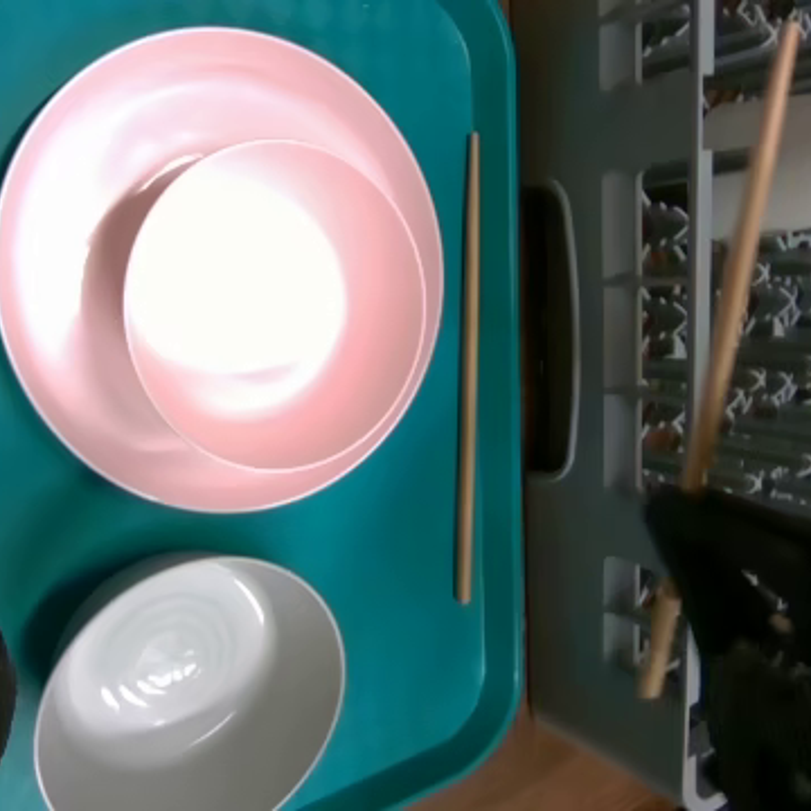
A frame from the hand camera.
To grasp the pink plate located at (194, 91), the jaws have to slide left.
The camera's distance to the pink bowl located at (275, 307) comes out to 31.1 centimetres.
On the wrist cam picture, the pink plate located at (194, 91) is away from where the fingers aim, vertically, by 5.8 centimetres up.
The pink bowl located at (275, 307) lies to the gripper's left.
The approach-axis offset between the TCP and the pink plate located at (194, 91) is 23.4 centimetres.
